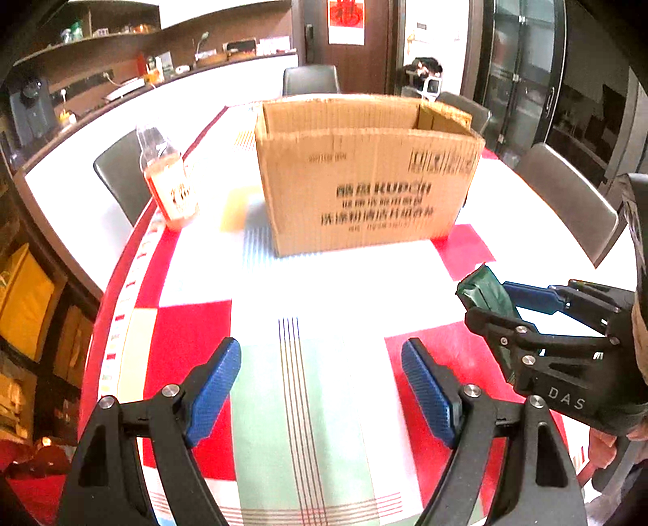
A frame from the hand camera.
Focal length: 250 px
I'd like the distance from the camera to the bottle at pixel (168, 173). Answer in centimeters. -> 27.6
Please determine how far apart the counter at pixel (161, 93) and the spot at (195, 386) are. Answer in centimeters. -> 179.4
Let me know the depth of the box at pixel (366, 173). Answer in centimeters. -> 21.7
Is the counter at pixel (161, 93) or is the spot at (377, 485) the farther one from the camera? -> counter at pixel (161, 93)
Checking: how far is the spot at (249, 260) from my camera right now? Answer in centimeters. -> 29.8
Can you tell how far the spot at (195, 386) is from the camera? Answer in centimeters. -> 7.7
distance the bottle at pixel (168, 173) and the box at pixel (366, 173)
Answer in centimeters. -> 26.4
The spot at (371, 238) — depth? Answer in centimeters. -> 29.1
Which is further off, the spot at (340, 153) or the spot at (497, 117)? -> spot at (497, 117)
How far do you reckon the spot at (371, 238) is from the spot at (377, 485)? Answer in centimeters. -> 26.0
